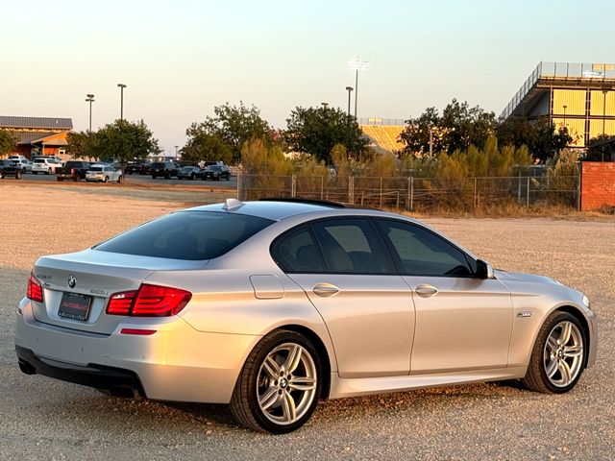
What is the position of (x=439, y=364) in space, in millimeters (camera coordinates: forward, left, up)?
(7500, -973, -987)

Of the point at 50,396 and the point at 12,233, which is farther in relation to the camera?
the point at 12,233

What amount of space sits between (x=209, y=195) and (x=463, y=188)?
63.6 ft

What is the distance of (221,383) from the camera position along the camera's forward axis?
20.8 ft

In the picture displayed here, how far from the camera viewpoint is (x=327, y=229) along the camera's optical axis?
7305 millimetres

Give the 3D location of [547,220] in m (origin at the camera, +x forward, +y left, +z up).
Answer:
(37.41, -8.81, 0.37)

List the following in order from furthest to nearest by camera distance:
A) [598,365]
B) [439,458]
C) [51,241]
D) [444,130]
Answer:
[444,130]
[51,241]
[598,365]
[439,458]

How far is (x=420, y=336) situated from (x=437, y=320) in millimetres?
201

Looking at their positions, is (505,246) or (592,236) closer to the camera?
(505,246)

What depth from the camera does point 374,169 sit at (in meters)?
42.0

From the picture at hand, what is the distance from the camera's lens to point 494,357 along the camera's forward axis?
7.83 metres

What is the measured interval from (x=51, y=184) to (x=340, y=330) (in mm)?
59695

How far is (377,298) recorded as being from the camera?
23.4 feet

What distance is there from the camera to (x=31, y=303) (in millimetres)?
6949

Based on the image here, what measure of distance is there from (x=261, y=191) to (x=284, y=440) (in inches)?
1438

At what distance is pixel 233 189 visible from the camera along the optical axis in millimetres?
66562

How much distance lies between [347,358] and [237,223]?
123 centimetres

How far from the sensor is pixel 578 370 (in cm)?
838

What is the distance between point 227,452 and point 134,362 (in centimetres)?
79

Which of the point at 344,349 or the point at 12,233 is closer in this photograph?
the point at 344,349

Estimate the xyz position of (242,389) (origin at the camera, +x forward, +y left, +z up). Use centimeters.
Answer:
(643, 41, -100)

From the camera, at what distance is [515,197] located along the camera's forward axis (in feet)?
135

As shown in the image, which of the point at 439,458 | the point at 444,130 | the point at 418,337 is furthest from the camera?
the point at 444,130
